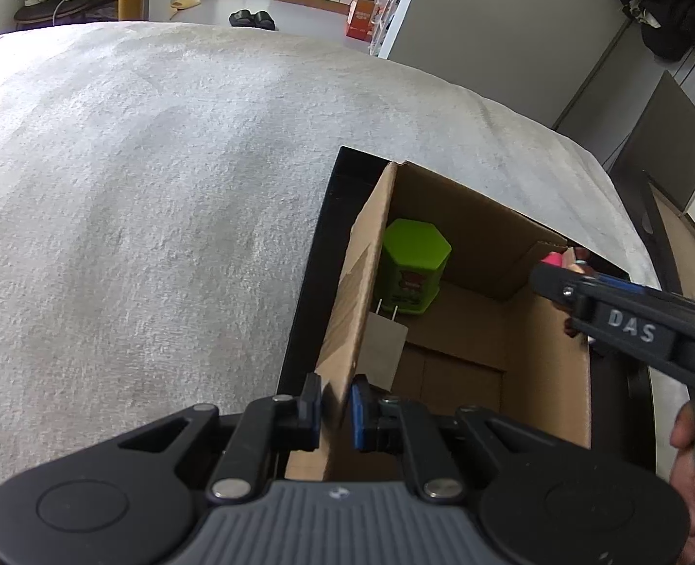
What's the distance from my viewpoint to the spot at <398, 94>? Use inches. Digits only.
20.6

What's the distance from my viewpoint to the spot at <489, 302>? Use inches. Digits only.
11.9

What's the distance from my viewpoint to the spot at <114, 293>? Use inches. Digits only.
8.8

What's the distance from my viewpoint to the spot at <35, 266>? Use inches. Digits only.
8.2

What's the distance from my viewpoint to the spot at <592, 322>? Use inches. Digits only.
5.1

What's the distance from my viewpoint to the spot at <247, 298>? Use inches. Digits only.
9.9

